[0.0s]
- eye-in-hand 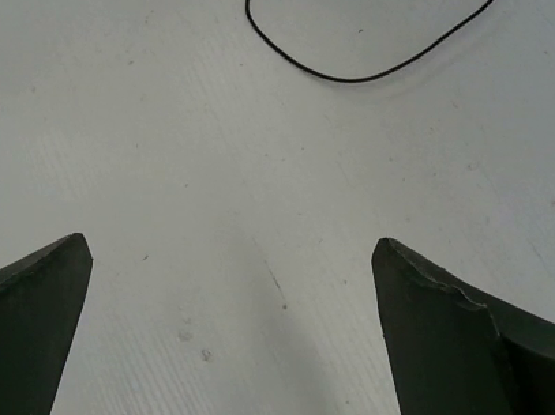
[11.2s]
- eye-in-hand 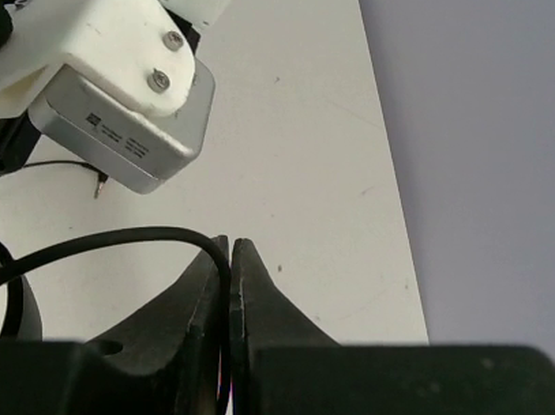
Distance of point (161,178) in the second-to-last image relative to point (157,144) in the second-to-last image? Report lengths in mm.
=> The distance from point (157,144) in the second-to-last image to point (161,178) in the second-to-last image is 23 millimeters.
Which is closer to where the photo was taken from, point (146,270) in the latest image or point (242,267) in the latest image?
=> Weighing point (146,270) in the latest image against point (242,267) in the latest image for camera distance, the nearer is point (242,267) in the latest image.
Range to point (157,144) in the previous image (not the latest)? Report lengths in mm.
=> Point (157,144) in the previous image (not the latest) lies at roughly 320 millimeters from the camera.
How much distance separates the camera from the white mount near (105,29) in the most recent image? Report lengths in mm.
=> Along the camera's viewing axis, the white mount near (105,29) in the most recent image is 131 millimeters out.
